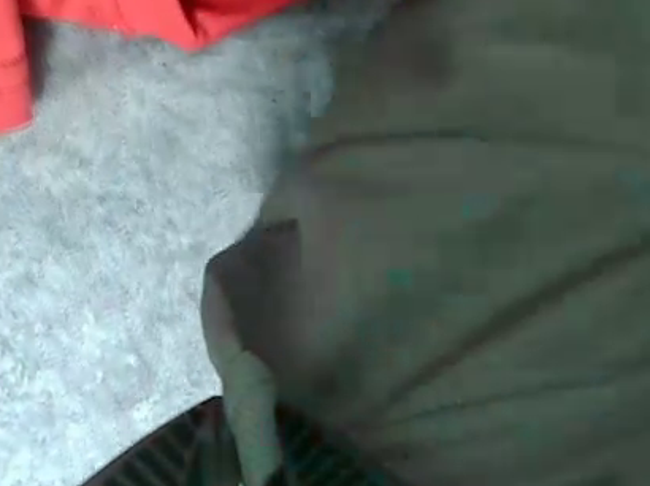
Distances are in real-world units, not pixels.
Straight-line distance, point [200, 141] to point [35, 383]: 0.092 metres.
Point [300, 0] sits 0.185 metres from the camera.
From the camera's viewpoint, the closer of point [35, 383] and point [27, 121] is point [27, 121].
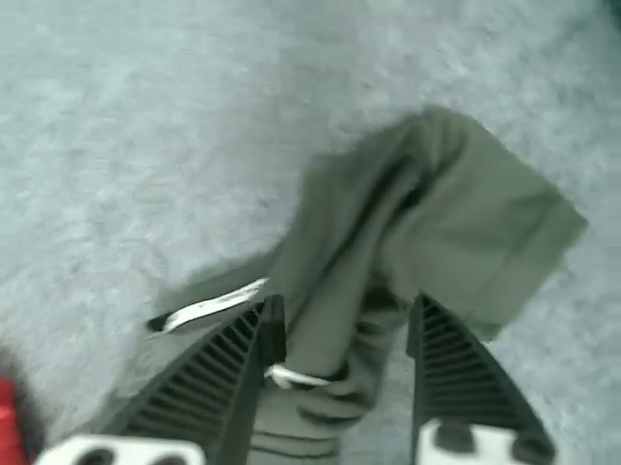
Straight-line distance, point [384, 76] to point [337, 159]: 0.052 metres.
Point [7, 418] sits 0.238 metres from the camera.
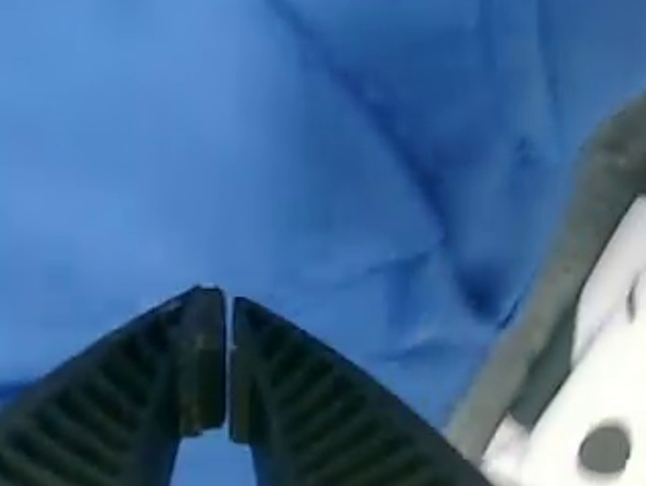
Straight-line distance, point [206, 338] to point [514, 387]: 0.075 metres.
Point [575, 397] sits 0.162 metres from the camera.
